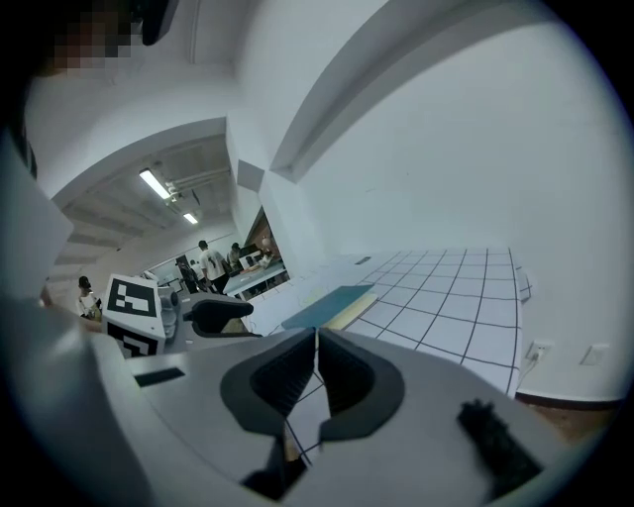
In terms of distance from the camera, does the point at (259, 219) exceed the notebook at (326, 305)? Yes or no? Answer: yes
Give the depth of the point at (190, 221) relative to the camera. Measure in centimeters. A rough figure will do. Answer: 424 centimetres, roughly.
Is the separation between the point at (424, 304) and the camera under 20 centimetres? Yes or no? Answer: no
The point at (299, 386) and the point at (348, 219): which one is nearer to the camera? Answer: The point at (299, 386) is closest.
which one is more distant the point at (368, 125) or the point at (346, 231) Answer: Looks like the point at (346, 231).
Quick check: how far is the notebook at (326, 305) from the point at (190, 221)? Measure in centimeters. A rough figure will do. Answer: Roughly 606 centimetres.
